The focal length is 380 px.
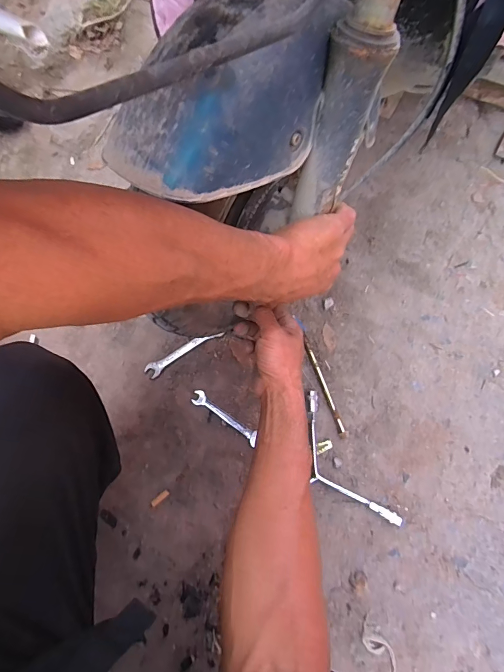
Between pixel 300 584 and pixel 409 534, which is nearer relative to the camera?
pixel 300 584

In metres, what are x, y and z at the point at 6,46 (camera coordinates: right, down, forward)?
(-0.572, -0.674, 0.878)

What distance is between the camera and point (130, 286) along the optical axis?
0.203 meters

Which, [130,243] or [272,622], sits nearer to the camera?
[130,243]

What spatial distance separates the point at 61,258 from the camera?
0.168 meters

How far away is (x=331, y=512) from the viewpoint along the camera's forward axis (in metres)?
0.588

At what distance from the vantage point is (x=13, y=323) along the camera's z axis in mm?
162

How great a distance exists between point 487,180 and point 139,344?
73.9 cm

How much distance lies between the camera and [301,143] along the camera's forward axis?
316 mm

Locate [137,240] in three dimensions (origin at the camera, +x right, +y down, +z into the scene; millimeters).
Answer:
(-61, -51, 201)

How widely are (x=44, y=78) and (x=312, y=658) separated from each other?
1165mm

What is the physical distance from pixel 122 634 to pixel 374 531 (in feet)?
1.245

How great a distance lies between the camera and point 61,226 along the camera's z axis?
0.173 metres

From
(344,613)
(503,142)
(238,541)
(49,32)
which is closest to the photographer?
(238,541)

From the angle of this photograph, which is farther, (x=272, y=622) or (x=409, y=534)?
(x=409, y=534)

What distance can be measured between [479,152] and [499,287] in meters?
0.292

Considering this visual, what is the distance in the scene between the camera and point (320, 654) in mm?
300

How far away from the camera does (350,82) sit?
27.8cm

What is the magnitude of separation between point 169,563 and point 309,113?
623 millimetres

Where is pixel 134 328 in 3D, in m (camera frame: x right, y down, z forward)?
(-0.217, -0.013, 0.697)

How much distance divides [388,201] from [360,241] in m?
0.107

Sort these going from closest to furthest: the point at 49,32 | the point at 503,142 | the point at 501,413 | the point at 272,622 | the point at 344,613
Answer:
the point at 272,622 < the point at 344,613 < the point at 501,413 < the point at 503,142 < the point at 49,32

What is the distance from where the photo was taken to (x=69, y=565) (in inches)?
13.86
